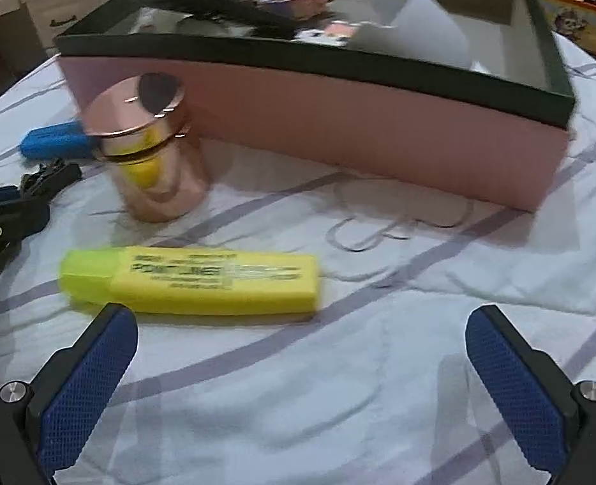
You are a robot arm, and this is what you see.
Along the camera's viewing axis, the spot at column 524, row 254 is 5.4 inches out.
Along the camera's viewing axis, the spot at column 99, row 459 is 4.0 inches out.
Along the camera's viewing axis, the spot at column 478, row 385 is 4.3 inches out.
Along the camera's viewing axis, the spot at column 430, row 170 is 6.1 inches out.
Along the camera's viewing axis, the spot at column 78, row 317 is 5.3 inches out.
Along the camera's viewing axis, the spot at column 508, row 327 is 3.6 inches out.
